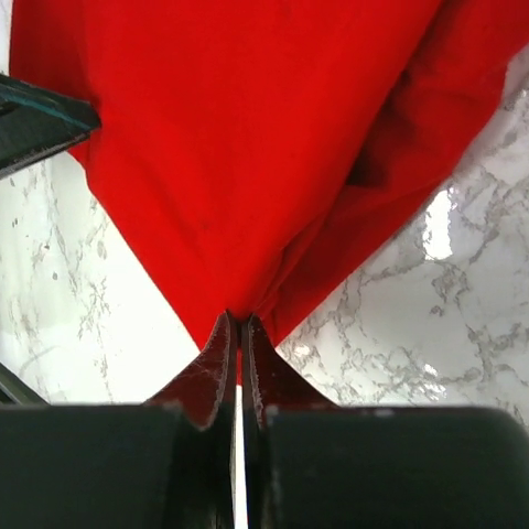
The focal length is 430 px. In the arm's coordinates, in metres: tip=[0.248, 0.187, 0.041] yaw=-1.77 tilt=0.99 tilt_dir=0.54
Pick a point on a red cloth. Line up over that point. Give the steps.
Red cloth: at (240, 107)
Where the gripper would land: (280, 312)
Offset right in the image ~ -0.022 m
Offset up in the image ~ 0.076 m
Image right, in the arm's axes = (cos(yaw), sin(yaw)) = (cos(-1.77), sin(-1.77)) = (-0.198, -0.980)
Image up, in the arm's axes = (-sin(yaw), cos(yaw)) = (0.980, -0.198)
Move = offset right * image right + offset up * image up = -0.022 * (-0.198, -0.980) + 0.076 * (0.980, -0.198) = (0.079, 0.007) m
Goal = tip + move = (0.248, 0.187) + (0.079, 0.007) = (0.327, 0.194) m
Distance to move = sqrt(0.079**2 + 0.007**2) = 0.079 m
Already lined up (within 0.02 m)? 0.079 >= 0.02, so no
